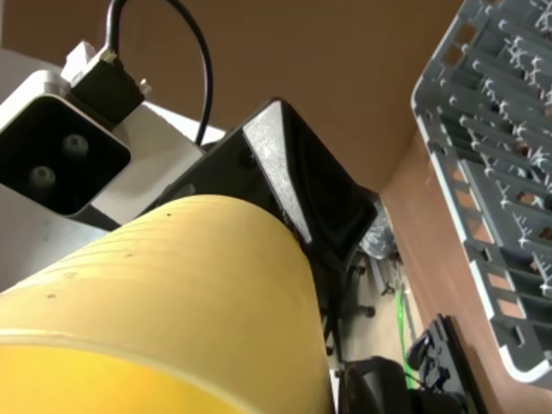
What is the distance between the camera and point (179, 190) in centimetres? Digits only. -> 19.2
Could you estimate how far point (417, 109) is from the camera in centimetres? Digits only. -> 63.3
I want to know how far point (61, 333) is from point (532, 315). Measure in centimetres. Digits only. -> 42.7
Checking: how far is point (345, 202) from my camera right now in centimetres? Digits only. -> 18.2
What is the distance between the camera and point (277, 339) in centimetres? Digits only. -> 8.4
Figure out whether point (532, 315) or point (61, 333) is nearer the camera. -> point (61, 333)
What depth would a depth sensor at the camera report for point (44, 376) in centimetres? Digits only. -> 10.8
In three-dimensional space, how far apart are point (179, 190) and point (277, 339) in centimetres? Digits only. -> 11.9
